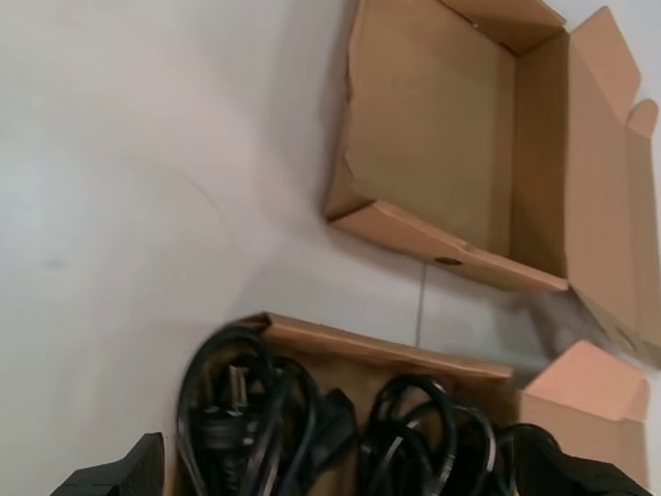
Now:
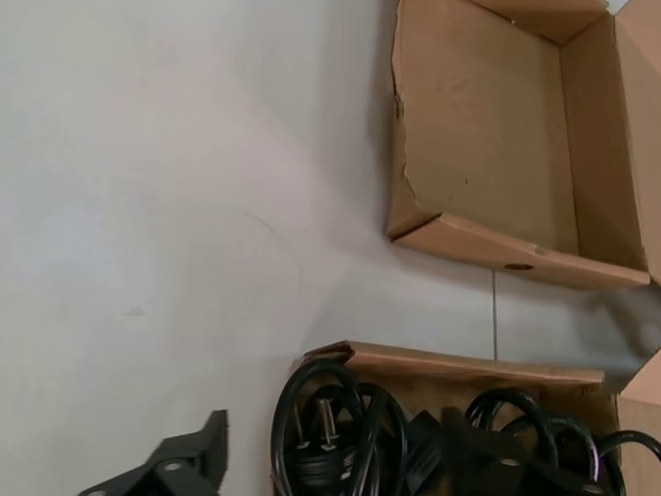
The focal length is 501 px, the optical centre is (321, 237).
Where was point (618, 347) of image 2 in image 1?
[532, 347]
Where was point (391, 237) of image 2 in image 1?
[328, 218]
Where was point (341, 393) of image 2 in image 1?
[255, 363]
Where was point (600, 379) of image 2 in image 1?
[508, 374]
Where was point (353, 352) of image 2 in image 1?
[271, 323]
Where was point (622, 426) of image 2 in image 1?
[522, 419]
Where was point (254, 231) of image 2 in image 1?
[190, 196]
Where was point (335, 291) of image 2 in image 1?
[266, 265]
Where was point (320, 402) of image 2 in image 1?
[232, 369]
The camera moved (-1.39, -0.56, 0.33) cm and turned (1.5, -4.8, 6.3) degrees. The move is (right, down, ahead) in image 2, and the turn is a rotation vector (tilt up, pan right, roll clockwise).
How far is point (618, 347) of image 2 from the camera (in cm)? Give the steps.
Same point in image 1: (532, 347)
Lens distortion: small
With the camera's turn undone = (532, 347) rotated by (-1.5, 4.8, -6.3) degrees = (597, 338)
Shift in x = 597 - 618 = -21 px
Pixels from centre = 597 - 321 = 276 px
Depth = (focal length × move right - pixels from centre × move ahead) / shift = (501 × (-1.39) - 276 × 0.33) / (-21) = (-696.39 - 91.08) / (-21) = -787.47 / (-21) = 37.5 cm
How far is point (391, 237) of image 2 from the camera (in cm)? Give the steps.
Same point in image 1: (328, 218)
Lens distortion: small
With the camera's turn undone = (328, 218) rotated by (-1.5, 4.8, -6.3) degrees = (369, 228)
Shift in x = 369 - 391 = -22 px
Pixels from centre = 369 - 321 = 48 px
Depth = (focal length × move right - pixels from centre × move ahead) / shift = (501 × (-1.39) - 48 × 0.33) / (-22) = (-696.39 - 15.84) / (-22) = -712.23 / (-22) = 32.4 cm
